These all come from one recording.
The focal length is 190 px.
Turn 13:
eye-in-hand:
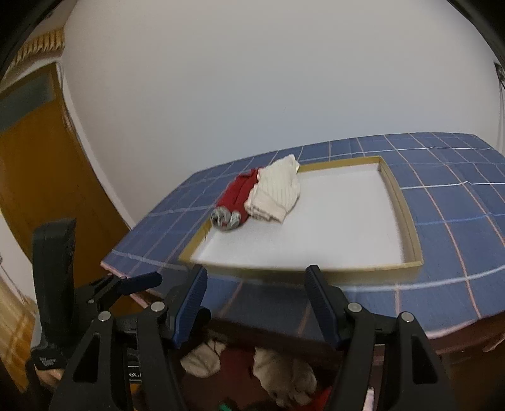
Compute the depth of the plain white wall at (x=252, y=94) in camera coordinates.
Its depth is about 19.3 inches.
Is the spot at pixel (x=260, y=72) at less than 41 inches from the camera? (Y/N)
Y
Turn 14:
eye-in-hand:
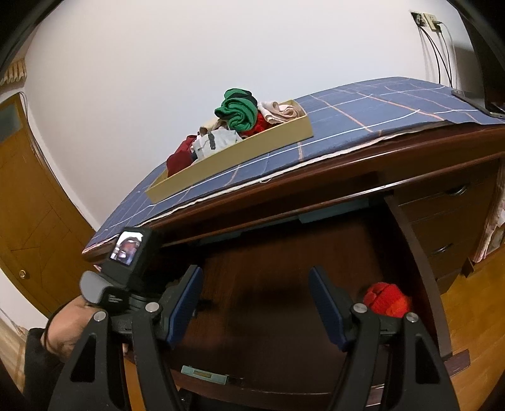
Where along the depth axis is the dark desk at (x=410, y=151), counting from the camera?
The dark desk at (x=410, y=151) sits about 5.6 inches away.
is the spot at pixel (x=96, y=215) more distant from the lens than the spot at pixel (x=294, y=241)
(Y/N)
Y
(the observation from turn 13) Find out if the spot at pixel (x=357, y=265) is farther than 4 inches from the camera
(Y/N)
Y
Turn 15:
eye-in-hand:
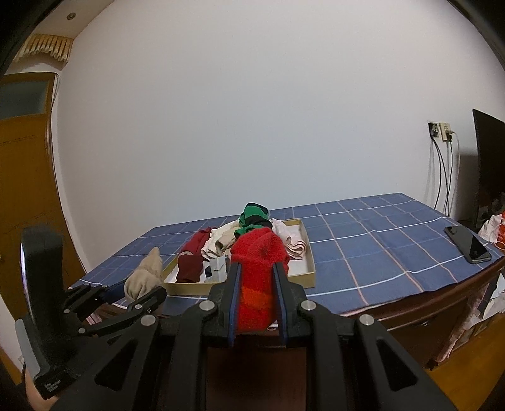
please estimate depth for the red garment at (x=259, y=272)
Close to 4.5 inches.
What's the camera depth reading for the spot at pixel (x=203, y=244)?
Roughly 18.0 inches from the viewpoint.
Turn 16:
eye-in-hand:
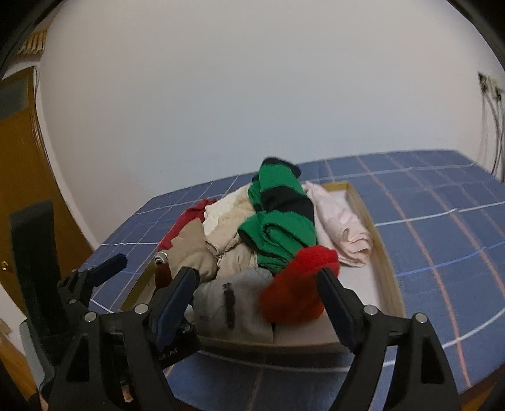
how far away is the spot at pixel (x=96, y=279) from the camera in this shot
It's 5.4 inches away.
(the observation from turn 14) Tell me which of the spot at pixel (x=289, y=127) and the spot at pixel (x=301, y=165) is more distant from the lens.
It would be the spot at pixel (x=289, y=127).
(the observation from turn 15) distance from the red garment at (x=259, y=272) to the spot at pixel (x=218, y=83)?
It's about 31.4 inches.
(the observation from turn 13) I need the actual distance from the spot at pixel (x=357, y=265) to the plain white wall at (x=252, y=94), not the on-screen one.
My estimate is 20.6 inches.
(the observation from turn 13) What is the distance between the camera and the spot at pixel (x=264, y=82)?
17.8 inches.
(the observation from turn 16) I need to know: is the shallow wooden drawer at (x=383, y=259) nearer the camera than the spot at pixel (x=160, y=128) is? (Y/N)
Y
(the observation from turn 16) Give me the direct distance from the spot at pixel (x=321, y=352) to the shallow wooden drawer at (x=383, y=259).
Looks like 4.1 inches.
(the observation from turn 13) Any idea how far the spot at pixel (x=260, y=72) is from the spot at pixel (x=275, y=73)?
~1.6 inches
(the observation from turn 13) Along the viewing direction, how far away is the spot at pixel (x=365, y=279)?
It's about 6.2 inches away.
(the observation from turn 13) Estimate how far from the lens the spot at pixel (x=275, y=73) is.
Somewhere near 16.8 inches.
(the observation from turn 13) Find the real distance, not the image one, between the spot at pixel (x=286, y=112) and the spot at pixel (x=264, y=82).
approx 4.2 inches
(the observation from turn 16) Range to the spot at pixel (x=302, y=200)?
The camera is 7.5 inches from the spot at pixel (x=302, y=200).
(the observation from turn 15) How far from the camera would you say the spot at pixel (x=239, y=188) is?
Its depth is about 30.6 inches.
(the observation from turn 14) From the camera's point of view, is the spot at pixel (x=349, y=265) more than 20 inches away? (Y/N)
N
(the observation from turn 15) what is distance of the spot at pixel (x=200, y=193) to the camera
Maybe 32.0 inches.
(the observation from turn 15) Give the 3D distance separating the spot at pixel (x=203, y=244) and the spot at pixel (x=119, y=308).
approx 10.2 inches
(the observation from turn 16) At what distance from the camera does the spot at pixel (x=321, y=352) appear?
4.9 inches, roughly.
